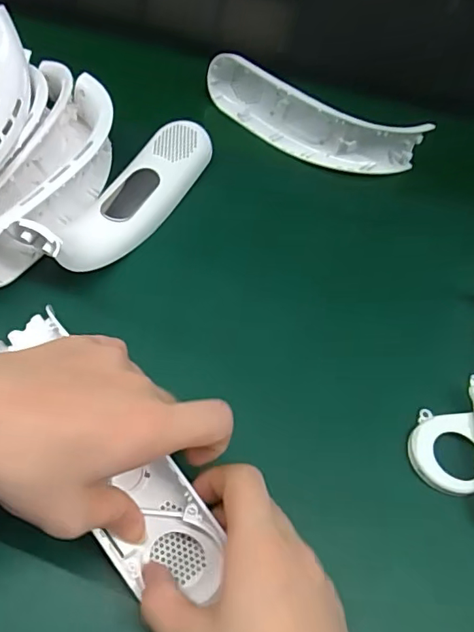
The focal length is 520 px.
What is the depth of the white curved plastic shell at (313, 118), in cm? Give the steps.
Endpoints: (206, 85), (412, 159)
Actual size ≈ 19.0 cm
Size in the image = √((412 − 206)² + (159 − 85)²) = 219 px
Distance = focal length × actual size ÷ size in the image = 520 × 19.0 ÷ 219 = 45.1 cm
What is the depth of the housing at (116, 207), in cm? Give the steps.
Endpoints: (29, 248), (207, 133)
Actual size ≈ 15.7 cm
Size in the image = √((207 − 29)² + (248 − 133)²) = 212 px
Distance = focal length × actual size ÷ size in the image = 520 × 15.7 ÷ 212 = 38.5 cm
